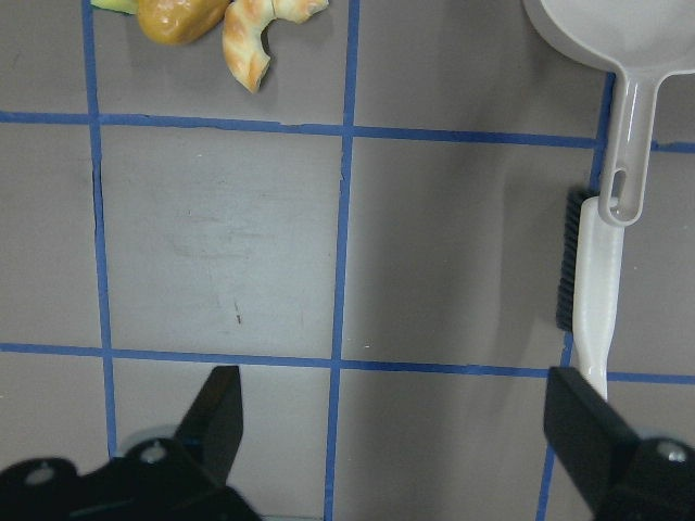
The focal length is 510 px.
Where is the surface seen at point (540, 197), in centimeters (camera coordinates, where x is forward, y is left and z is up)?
(49.4, -17.9, 6.0)

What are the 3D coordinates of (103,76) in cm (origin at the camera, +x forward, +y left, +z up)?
(47.0, 23.4, 16.9)

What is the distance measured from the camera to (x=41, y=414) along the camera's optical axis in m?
0.547

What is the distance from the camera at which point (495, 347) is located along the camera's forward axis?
1.736 feet

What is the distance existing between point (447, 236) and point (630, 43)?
239mm

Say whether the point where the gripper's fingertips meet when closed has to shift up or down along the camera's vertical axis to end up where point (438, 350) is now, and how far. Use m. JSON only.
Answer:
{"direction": "down", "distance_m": 0.057}

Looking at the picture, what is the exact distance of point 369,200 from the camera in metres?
0.496

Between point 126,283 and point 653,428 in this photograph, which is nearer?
point 126,283

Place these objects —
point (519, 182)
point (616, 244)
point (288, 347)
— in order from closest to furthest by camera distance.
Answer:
point (616, 244), point (519, 182), point (288, 347)

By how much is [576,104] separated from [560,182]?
0.240 feet

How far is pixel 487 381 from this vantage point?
1.764 ft

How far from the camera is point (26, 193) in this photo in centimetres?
49.3

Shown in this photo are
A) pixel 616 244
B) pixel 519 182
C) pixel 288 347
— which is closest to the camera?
pixel 616 244

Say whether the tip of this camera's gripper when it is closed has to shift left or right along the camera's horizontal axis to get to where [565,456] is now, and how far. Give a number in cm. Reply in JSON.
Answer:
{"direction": "right", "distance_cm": 4.3}

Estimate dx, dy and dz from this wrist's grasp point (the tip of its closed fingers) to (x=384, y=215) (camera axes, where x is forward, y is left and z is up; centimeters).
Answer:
(34.0, -1.6, 8.1)

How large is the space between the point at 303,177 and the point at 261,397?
0.782 feet

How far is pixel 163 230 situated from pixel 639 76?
0.442 m

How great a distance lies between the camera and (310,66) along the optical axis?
0.468m

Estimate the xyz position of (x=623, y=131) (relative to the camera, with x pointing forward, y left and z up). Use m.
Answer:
(0.406, -0.214, 0.102)

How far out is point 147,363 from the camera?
534 mm

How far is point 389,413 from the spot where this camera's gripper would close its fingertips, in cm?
40.8

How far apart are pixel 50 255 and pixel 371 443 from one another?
38.6 cm

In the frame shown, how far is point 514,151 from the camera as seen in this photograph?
48.5 centimetres

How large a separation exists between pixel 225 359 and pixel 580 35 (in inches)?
18.32

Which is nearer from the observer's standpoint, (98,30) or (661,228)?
(98,30)

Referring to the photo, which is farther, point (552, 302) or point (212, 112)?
point (552, 302)

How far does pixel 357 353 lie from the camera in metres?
0.531
